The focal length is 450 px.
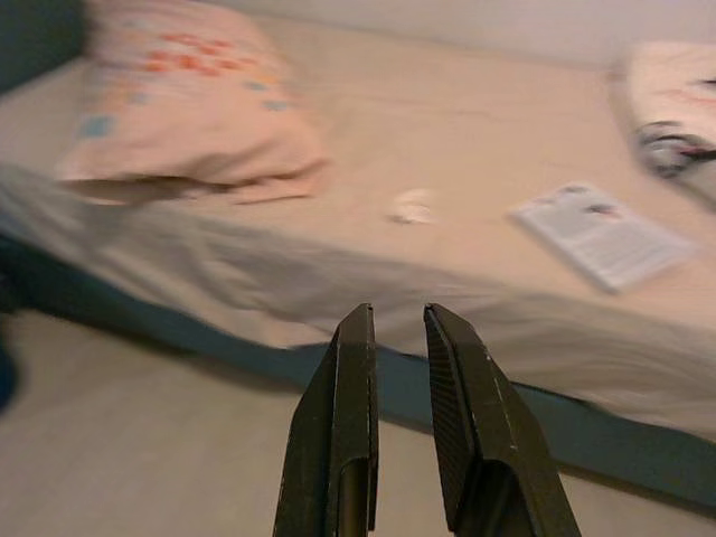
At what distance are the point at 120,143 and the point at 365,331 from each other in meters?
0.64

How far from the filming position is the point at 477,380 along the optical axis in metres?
0.08

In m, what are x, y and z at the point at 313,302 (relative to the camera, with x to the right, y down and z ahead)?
(-0.065, 0.058, 0.672)

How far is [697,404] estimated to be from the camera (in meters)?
0.57

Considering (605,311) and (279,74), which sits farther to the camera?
(279,74)

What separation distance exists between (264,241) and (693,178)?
695 mm

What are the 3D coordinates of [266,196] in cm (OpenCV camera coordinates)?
(-13.7, -10.1, 68.6)

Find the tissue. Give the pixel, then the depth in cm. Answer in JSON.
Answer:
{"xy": [411, 206], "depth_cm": 68.2}

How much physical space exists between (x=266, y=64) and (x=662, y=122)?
73.0cm

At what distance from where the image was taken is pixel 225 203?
676 millimetres

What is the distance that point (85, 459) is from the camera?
2.750 ft

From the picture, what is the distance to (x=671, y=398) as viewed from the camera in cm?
57.9

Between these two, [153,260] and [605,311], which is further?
[153,260]

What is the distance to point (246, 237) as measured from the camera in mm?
651

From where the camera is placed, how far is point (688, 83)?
0.95 m

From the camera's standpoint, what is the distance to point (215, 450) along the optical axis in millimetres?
846

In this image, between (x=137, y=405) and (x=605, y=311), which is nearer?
(x=605, y=311)

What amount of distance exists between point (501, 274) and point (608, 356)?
0.17 m
